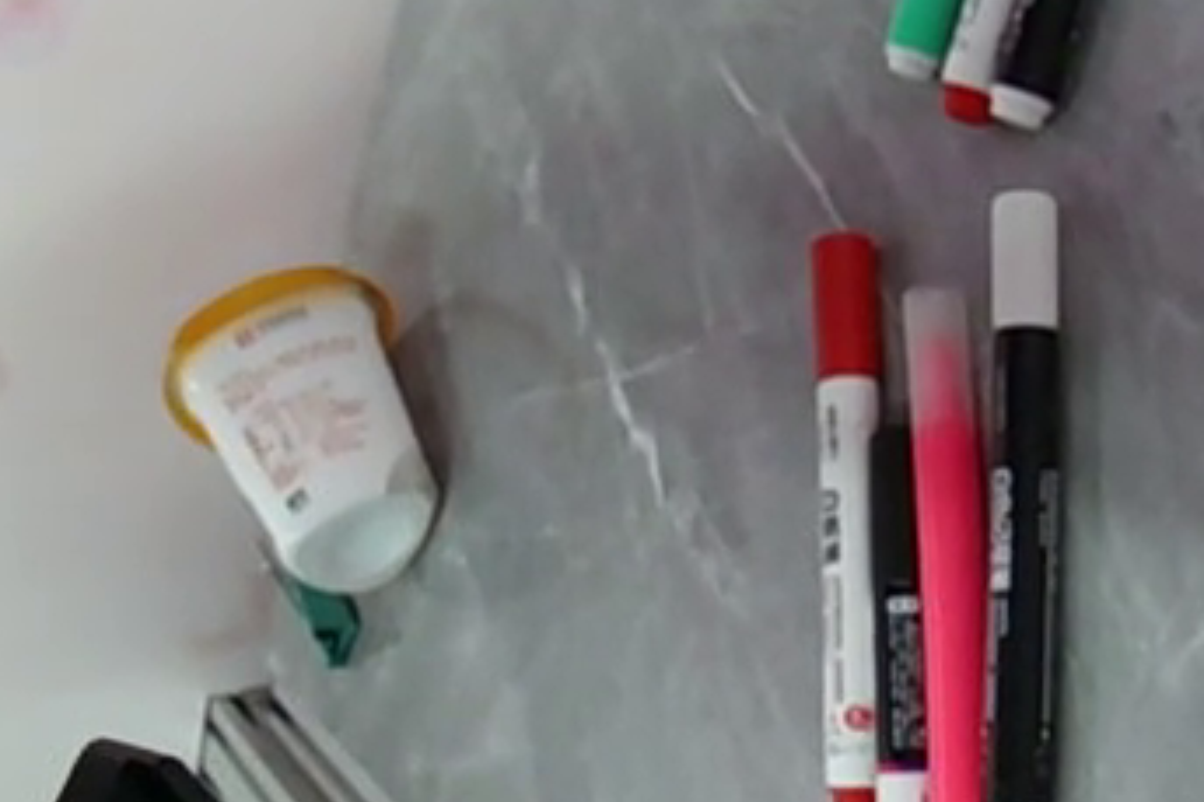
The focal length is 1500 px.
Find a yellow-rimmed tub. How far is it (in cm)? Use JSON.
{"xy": [302, 429], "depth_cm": 53.6}
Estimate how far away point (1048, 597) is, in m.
0.32
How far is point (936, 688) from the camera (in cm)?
32.8
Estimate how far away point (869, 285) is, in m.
0.37
